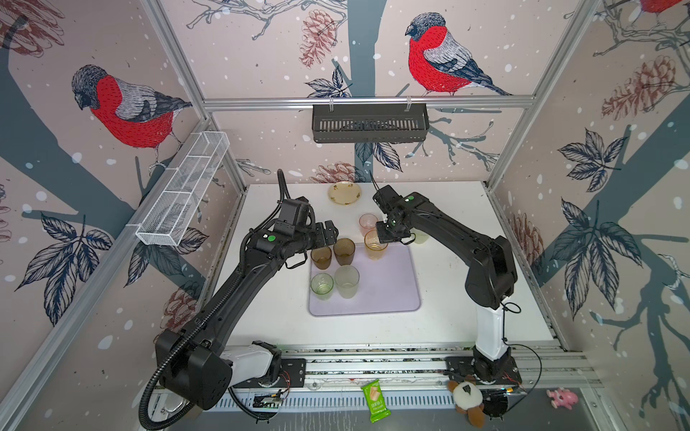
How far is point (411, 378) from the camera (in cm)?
73.6
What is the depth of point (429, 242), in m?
1.020
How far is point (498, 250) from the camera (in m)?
0.517
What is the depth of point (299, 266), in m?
0.633
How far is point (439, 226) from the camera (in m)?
0.586
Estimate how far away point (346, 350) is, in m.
0.807
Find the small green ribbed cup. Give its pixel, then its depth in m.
(322, 284), 0.905 m
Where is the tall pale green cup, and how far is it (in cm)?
(347, 282), 90.7 cm
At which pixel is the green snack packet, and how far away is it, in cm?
(373, 394), 70.0 cm
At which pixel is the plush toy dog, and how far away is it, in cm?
(468, 395), 68.1 cm
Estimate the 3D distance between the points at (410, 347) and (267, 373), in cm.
42.5
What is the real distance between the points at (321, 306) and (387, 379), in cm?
28.8
